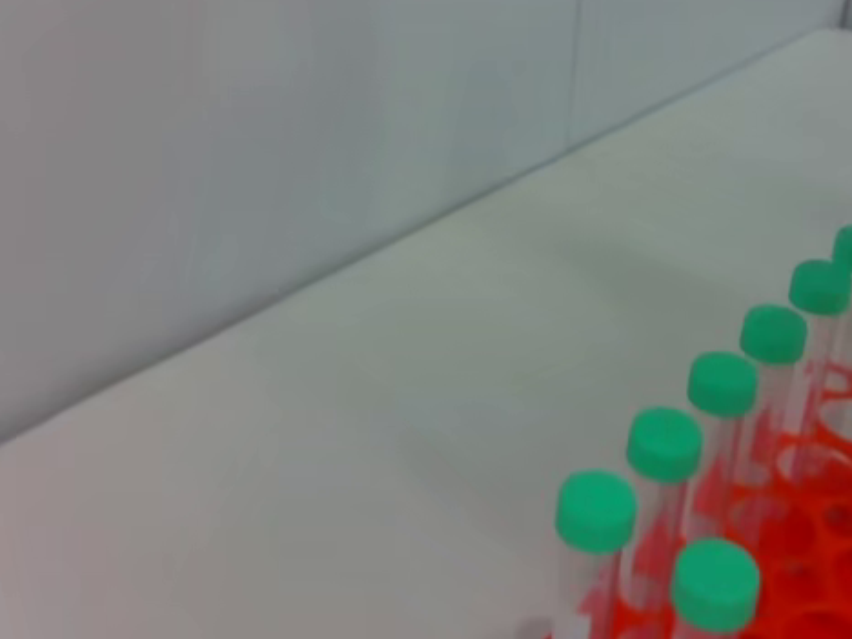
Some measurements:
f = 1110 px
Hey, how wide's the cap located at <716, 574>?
About 2.0 cm.
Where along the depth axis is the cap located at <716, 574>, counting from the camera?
Somewhere near 27.0 cm.
